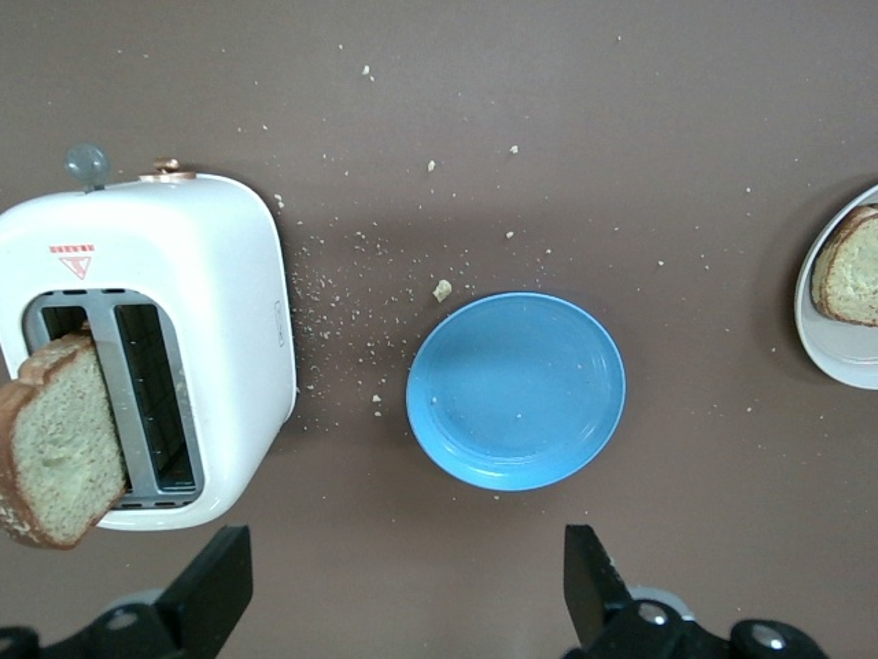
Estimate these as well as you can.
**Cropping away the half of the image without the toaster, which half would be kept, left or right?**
Left.

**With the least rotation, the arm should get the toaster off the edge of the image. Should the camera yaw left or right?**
Right.

